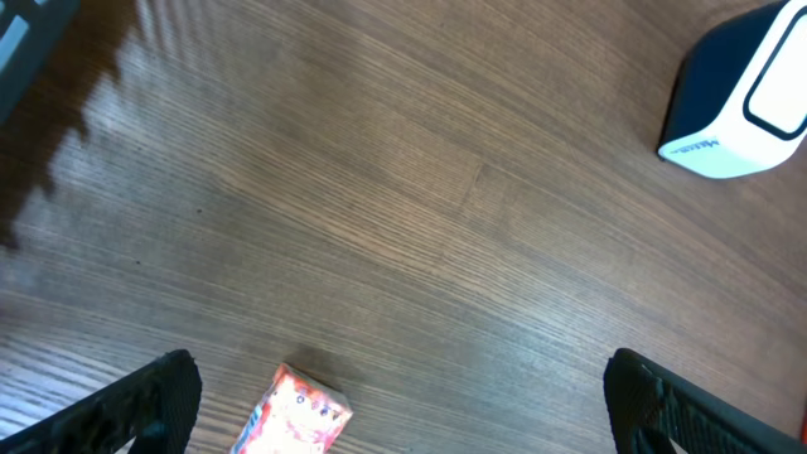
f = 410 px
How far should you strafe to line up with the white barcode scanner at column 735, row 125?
My estimate is 25.3 cm to the right.
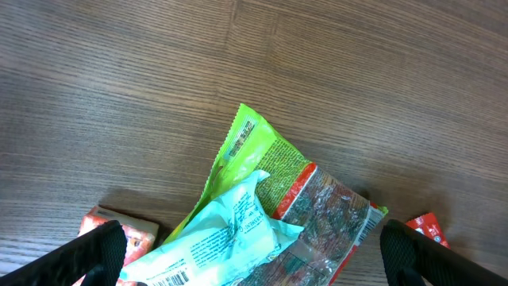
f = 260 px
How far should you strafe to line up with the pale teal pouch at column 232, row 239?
My estimate is 1.5 cm to the left.
